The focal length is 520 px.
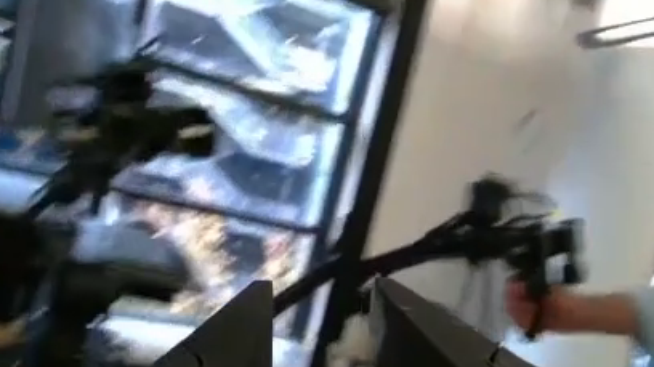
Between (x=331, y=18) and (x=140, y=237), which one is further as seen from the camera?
(x=331, y=18)

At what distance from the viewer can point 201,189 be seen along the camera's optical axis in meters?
3.365

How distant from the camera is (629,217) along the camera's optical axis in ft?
9.770

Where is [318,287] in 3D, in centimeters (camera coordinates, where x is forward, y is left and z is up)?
(73.9, 1.5, -14.9)

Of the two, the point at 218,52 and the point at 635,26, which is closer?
the point at 635,26

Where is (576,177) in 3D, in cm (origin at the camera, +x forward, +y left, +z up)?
(321.4, -145.9, 3.2)

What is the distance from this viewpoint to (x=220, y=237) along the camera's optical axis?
3.382 m

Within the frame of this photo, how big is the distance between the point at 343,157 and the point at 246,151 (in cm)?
69.0

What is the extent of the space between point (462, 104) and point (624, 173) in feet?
3.109

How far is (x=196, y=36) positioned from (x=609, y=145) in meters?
2.493

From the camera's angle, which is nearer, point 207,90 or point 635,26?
point 635,26

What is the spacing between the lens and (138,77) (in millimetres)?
572

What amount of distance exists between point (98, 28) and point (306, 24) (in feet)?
7.798

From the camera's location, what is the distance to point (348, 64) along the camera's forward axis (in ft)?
11.518

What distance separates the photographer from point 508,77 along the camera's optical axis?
3.217 meters

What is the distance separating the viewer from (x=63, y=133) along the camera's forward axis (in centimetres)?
52.3

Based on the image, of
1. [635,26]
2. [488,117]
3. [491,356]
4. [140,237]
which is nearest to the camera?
[491,356]

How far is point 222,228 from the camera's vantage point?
3.387m

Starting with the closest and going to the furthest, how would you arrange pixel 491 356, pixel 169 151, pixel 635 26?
pixel 491 356
pixel 169 151
pixel 635 26

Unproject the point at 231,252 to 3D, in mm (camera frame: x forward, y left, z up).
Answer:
(3405, 643, -461)

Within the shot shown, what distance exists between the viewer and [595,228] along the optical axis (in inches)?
121.54

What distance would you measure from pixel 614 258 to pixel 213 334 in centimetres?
335.7

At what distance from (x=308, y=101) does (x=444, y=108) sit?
0.880 m
